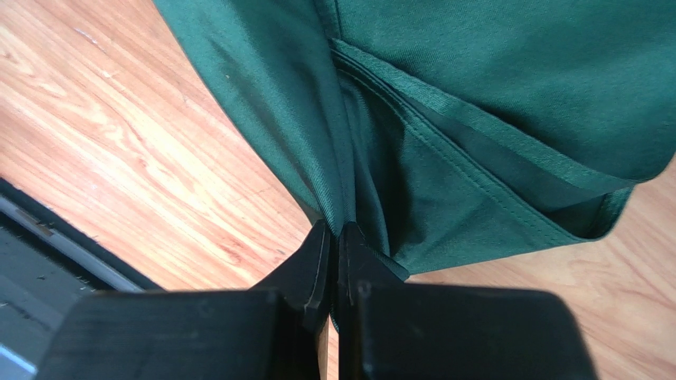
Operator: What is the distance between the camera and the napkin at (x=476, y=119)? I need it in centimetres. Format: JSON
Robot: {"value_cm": 14.0}
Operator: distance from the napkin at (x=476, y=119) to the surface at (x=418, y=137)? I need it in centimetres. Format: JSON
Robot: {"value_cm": 2.4}
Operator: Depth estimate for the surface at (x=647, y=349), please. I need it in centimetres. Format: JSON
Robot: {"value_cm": 16.9}
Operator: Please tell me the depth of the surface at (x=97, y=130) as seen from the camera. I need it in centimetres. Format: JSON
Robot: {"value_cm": 18.7}
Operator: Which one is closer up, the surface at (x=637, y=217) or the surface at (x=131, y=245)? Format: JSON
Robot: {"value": "surface at (x=637, y=217)"}
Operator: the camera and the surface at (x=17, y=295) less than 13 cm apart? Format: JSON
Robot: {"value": false}
